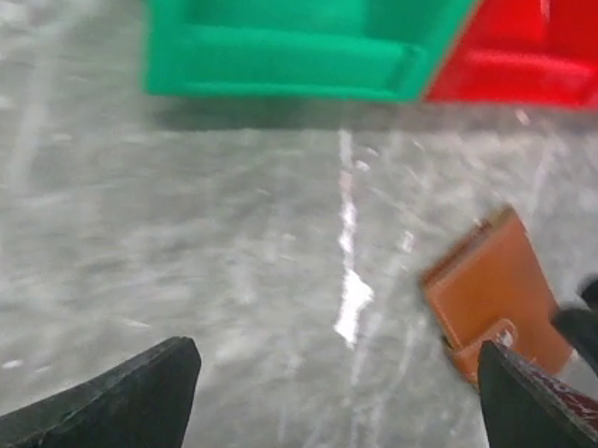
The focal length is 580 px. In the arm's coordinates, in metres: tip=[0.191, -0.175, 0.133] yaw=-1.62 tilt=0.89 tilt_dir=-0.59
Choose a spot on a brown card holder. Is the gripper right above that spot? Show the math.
Brown card holder: at (488, 293)
Spot straight below the gripper: (212, 290)
Error right in the picture ≈ 0.147 m
Error up in the picture ≈ -0.010 m
Picture right, in the arm's axes = (cos(yaw), sin(yaw)) = (cos(-1.62), sin(-1.62)) = (-0.049, -0.999)
Picture up, in the arm's axes = (-sin(yaw), cos(yaw)) = (0.999, -0.049)
Move = error right × picture right + error up × picture up = 0.147 × (-0.049, -0.999) + (-0.010) × (0.999, -0.049) = (-0.017, -0.146) m
Goal = tip + move = (0.191, -0.175) + (-0.017, -0.146) = (0.174, -0.321) m
Distance to move = √((-0.017)² + (-0.146)²) = 0.147 m
Lined up (within 0.02 m)? 0.147 ≥ 0.02, so no
